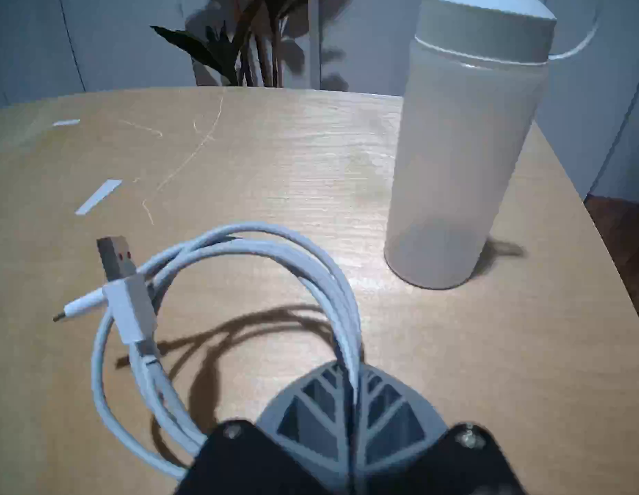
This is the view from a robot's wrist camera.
Distance between the squeeze bottle located at (463,146) and the spot at (601,39) please
Answer in inches. Format: JSON
=> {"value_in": 59}
Is it the case that the squeeze bottle located at (463,146) lies farther from the camera than the desk located at (511,362)? Format: JSON
=> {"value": false}
Is the separation between the spot at (389,87) and the camera under 90 inches? Format: JSON
=> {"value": true}
